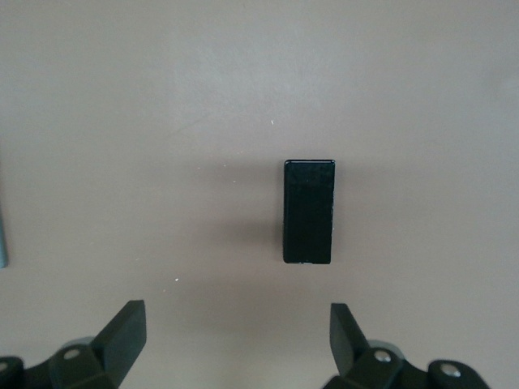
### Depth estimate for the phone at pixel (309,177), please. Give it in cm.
The phone at pixel (309,177) sits about 44.4 centimetres away.

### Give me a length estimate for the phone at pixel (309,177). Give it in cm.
Somewhere around 15.5 centimetres.

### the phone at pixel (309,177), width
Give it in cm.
roughly 6.9 centimetres

